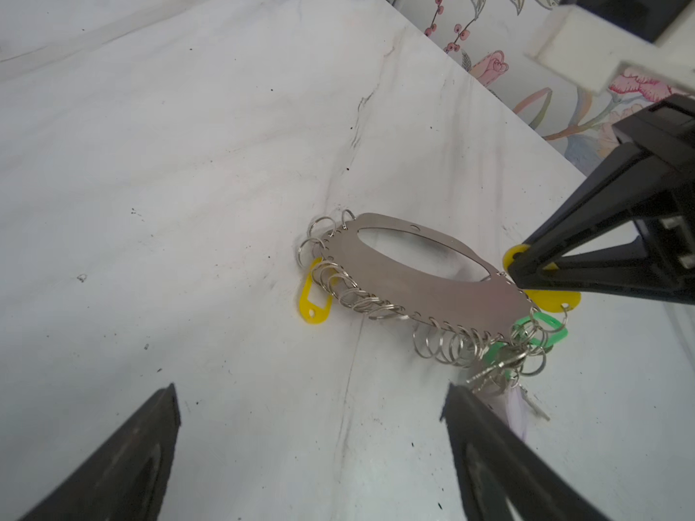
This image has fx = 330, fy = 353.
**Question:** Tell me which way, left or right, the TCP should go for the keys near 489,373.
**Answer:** Right.

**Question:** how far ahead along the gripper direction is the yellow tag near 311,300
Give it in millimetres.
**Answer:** 118 millimetres.

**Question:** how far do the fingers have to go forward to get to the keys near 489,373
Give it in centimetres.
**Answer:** 9.5 centimetres.

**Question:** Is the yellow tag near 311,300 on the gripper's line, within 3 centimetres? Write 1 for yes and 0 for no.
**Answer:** 0

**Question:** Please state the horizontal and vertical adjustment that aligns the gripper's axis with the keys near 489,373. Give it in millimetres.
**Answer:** Go 124 millimetres right and 102 millimetres down.

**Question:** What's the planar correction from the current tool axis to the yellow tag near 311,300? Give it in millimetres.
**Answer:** 1 millimetre to the right, 61 millimetres down.

